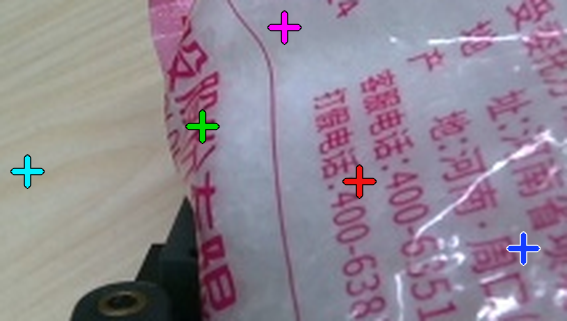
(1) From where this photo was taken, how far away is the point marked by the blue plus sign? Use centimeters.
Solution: 6.0
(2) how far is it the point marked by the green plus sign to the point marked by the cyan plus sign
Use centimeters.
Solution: 11.4
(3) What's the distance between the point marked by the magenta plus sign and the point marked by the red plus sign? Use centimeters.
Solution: 2.9
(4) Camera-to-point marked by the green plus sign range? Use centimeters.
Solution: 8.6
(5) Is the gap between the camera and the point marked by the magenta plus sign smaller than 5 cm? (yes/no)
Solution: No
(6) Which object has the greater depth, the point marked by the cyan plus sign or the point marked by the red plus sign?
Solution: point marked by the cyan plus sign
